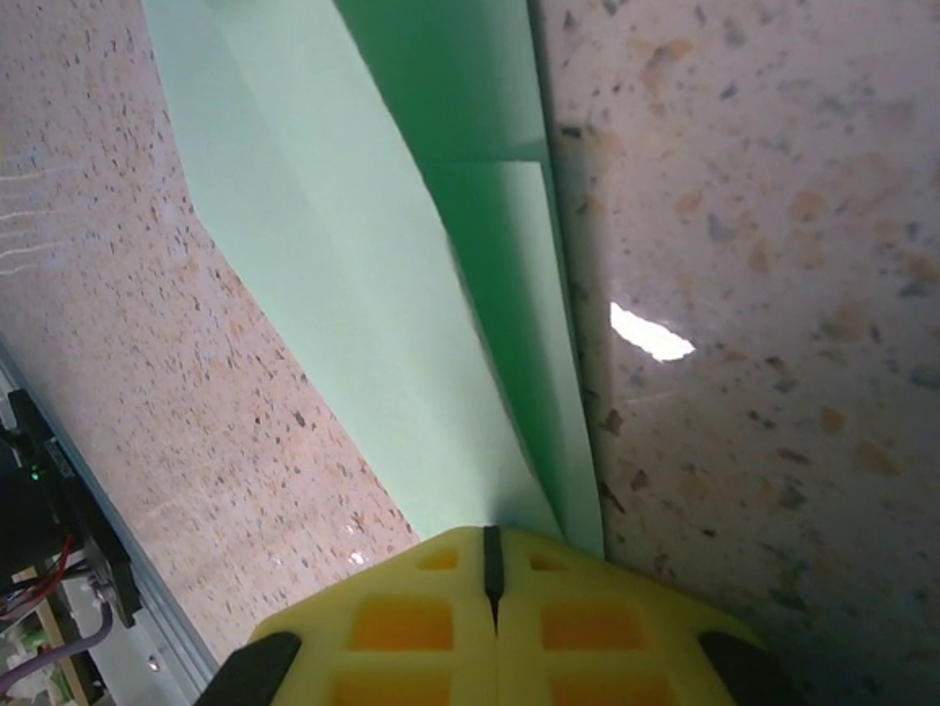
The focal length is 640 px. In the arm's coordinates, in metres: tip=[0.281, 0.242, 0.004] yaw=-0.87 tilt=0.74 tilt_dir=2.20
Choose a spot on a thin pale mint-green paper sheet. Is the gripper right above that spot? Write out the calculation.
Thin pale mint-green paper sheet: at (304, 183)
Where the gripper would land: (508, 556)
Offset right in the picture: about -0.043 m
Offset up in the picture: about 0.050 m
Picture right, in the arm's axes = (cos(yaw), sin(yaw)) = (cos(-0.87), sin(-0.87)) = (0.645, -0.764)
Picture up, in the arm's axes = (-sin(yaw), cos(yaw)) = (0.764, 0.645)
Move = offset right * picture right + offset up * picture up = -0.043 * (0.645, -0.764) + 0.050 * (0.764, 0.645) = (0.010, 0.065) m
Target = tip + move = (0.281, 0.242) + (0.010, 0.065) = (0.291, 0.307) m
Distance to move = sqrt(0.010^2 + 0.065^2) = 0.066 m
Lined up (within 0.02 m)? 0.066 >= 0.02, so no
